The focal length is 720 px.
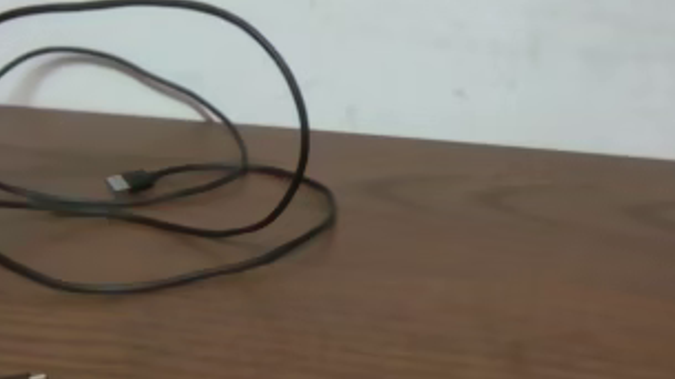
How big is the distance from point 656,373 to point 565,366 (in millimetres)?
49

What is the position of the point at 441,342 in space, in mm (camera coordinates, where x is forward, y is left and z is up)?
(377, -56, -82)

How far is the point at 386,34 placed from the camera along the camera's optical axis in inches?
22.96

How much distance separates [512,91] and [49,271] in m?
0.37

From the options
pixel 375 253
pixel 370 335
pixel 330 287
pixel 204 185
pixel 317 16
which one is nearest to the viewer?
pixel 370 335

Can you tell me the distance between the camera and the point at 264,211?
1.647 feet

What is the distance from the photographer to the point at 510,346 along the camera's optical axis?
14.70 inches

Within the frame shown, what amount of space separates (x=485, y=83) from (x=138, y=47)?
0.28 meters

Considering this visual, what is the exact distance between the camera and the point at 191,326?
0.39 m

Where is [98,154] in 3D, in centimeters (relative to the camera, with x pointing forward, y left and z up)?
(57.2, 17.8, 2.5)

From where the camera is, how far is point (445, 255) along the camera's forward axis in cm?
45.3

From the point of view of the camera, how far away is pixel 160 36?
612 millimetres

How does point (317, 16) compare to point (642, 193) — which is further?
point (317, 16)

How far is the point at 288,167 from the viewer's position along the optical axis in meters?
0.56

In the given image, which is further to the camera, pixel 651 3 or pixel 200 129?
pixel 200 129

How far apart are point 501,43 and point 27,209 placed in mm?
365

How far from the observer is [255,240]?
46.7 centimetres

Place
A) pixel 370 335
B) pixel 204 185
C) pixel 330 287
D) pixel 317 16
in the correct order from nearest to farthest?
pixel 370 335 < pixel 330 287 < pixel 204 185 < pixel 317 16

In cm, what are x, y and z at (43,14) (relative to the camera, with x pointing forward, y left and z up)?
(61.8, 23.2, 13.8)

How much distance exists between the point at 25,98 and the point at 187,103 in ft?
0.46

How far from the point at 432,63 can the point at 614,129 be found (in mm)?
162

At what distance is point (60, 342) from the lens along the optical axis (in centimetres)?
37.8

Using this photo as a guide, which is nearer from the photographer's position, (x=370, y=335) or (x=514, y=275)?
(x=370, y=335)
